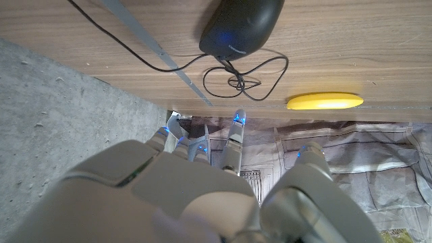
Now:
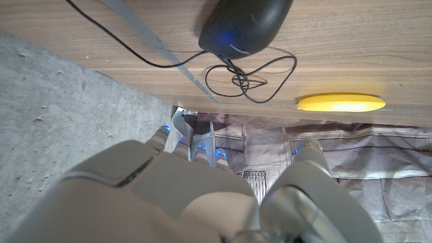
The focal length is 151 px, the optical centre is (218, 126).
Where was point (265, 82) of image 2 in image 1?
[259, 82]
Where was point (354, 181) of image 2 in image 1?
[342, 175]
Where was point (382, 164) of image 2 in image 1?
[366, 158]
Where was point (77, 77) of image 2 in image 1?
[76, 83]
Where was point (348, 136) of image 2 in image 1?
[335, 133]
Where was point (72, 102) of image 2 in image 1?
[71, 108]
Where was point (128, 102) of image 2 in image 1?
[125, 108]
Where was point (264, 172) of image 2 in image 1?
[258, 171]
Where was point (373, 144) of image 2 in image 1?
[357, 139]
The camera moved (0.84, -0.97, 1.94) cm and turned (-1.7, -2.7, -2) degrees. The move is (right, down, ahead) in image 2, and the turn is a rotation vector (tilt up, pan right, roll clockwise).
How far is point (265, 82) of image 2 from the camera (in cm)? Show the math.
In image 1: (259, 82)
Lens distortion: small
With the camera's turn undone = (259, 82) rotated by (1.7, 2.7, 2) degrees = (269, 78)
Disparity in x = 269 - 265 = 4 px, too small to triangulate
Depth: about 29.4 cm
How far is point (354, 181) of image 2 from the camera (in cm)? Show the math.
In image 1: (342, 175)
Lens distortion: small
With the camera's turn undone = (342, 175) rotated by (1.7, 2.7, 2) degrees = (351, 177)
Disparity in y = 177 - 181 = -4 px, too small to triangulate
Depth: about 61.0 cm
